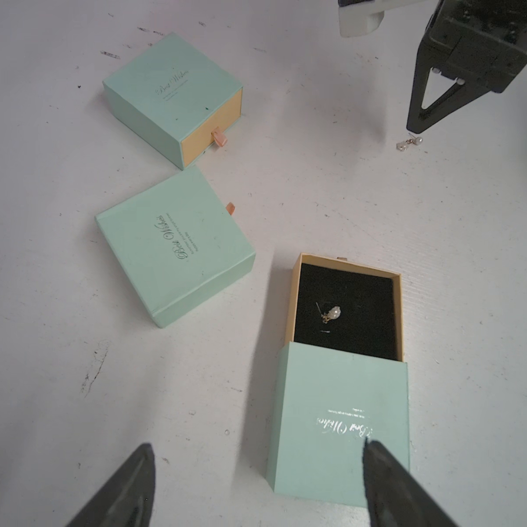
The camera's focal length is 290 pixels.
Query: Teleop here, how wide is the mint box at pixel (172,95) so I can set the jaws?
Result: About 95 millimetres.
Query: Estimate the camera's range to the mint box at pixel (172,95).
Result: About 261 millimetres.
